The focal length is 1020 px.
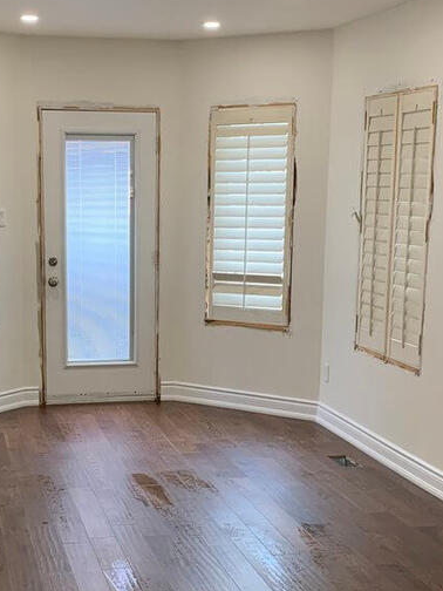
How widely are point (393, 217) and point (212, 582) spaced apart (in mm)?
2537

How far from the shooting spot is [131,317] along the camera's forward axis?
725cm

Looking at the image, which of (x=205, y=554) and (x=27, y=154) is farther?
(x=27, y=154)

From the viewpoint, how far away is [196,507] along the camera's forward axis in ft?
16.2

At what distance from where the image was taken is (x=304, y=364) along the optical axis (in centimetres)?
683

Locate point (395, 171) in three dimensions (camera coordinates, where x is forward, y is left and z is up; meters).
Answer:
(5.73, -0.94, 0.66)

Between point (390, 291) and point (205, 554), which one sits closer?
point (205, 554)

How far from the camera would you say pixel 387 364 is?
5.81 metres

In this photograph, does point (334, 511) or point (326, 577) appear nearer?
point (326, 577)

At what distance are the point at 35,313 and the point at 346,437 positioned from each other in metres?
2.29

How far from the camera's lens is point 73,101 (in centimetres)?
692

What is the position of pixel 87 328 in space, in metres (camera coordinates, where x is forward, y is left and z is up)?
(7.17, 0.95, -0.24)

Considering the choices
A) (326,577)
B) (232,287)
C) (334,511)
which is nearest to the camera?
(326,577)

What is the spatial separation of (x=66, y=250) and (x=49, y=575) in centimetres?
336

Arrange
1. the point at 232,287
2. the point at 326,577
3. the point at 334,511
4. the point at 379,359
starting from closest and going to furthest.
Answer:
1. the point at 326,577
2. the point at 334,511
3. the point at 379,359
4. the point at 232,287

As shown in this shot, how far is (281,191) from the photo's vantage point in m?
6.77

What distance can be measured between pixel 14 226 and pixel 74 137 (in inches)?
29.0

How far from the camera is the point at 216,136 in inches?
276

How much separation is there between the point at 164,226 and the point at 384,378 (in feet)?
7.01

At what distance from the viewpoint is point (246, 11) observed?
19.2 feet

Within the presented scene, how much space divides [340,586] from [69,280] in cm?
365

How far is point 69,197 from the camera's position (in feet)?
23.0

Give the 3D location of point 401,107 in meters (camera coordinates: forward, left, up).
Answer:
(5.67, -0.96, 1.00)
